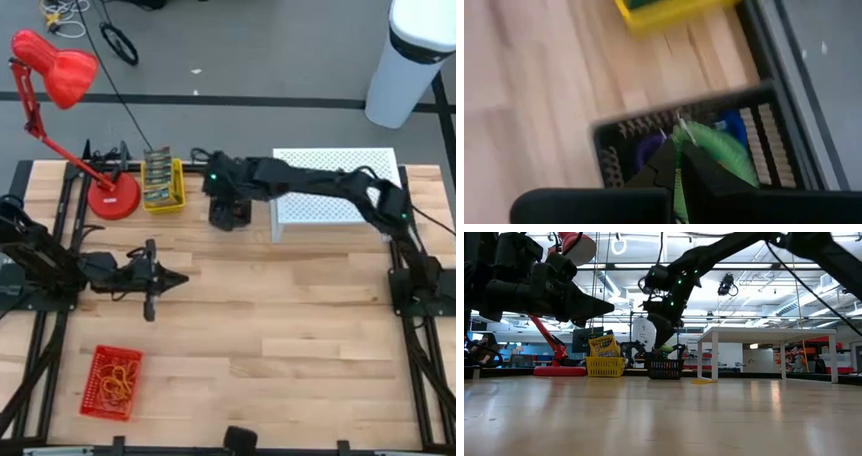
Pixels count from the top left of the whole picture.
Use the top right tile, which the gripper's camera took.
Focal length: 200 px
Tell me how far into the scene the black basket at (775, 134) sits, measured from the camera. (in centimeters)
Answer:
The black basket at (775, 134) sits about 17.4 cm away.
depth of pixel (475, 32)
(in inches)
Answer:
It's about 6.9 in away.
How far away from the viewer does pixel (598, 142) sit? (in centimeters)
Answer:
Roughly 15.5 cm.
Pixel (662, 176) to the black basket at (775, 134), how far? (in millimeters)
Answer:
Best guess: 145 mm.
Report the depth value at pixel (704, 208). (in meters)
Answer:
Depth: 0.065 m.
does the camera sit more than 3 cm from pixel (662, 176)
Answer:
Yep.
